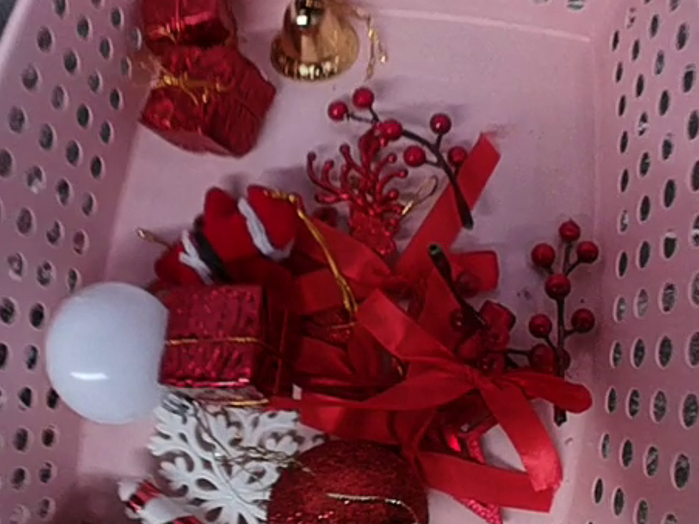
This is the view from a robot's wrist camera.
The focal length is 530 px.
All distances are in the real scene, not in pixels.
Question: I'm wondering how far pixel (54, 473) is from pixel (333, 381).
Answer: approximately 115 mm

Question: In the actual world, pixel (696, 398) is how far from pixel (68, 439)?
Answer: approximately 210 mm

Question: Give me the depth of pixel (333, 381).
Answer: approximately 175 mm

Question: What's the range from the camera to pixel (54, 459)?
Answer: approximately 171 mm

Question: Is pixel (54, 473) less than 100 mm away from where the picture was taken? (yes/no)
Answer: no

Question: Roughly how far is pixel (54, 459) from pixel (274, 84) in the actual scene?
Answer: approximately 172 mm

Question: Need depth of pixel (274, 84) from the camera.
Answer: approximately 207 mm

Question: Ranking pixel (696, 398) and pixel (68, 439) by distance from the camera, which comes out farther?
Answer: pixel (68, 439)

